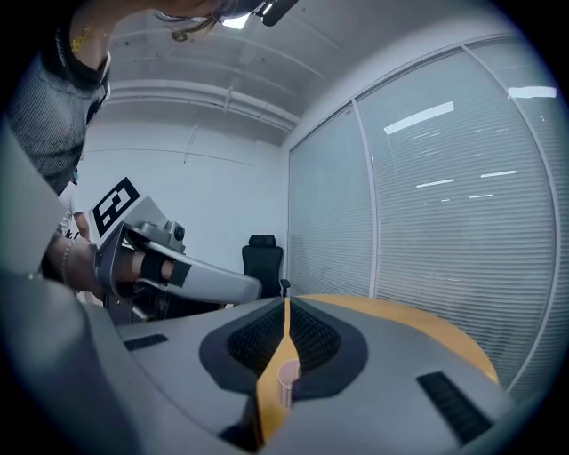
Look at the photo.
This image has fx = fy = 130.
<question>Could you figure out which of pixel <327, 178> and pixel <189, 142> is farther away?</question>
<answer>Pixel <189, 142></answer>
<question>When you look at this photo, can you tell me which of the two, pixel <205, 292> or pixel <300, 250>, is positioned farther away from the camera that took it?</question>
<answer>Pixel <300, 250></answer>
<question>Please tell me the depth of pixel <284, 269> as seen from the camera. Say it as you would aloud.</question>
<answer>One hundred sixty-five centimetres</answer>
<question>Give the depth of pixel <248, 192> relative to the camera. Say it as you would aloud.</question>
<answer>One hundred sixty-seven centimetres</answer>
